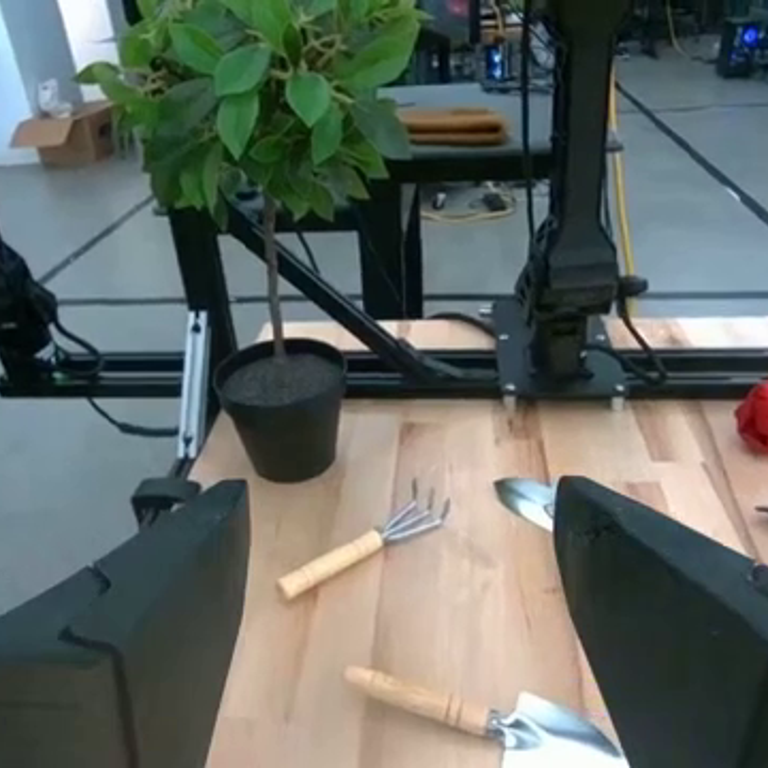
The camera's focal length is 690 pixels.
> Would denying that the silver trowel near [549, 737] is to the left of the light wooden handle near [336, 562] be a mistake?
No.
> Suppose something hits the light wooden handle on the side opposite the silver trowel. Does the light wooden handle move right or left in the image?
Right.
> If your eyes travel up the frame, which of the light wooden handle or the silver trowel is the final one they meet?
The light wooden handle.
